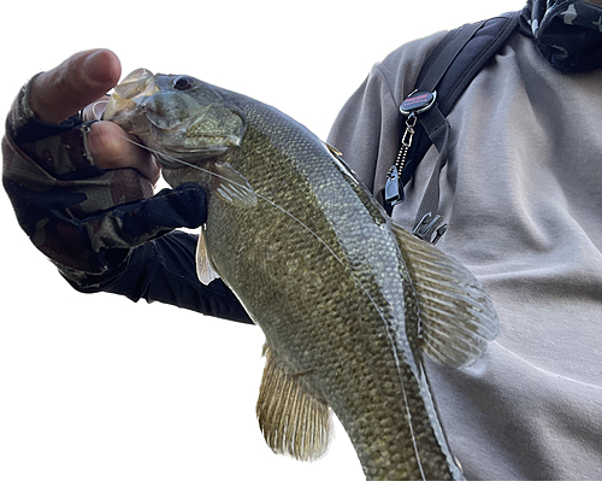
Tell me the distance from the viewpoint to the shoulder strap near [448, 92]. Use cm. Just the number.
90.2
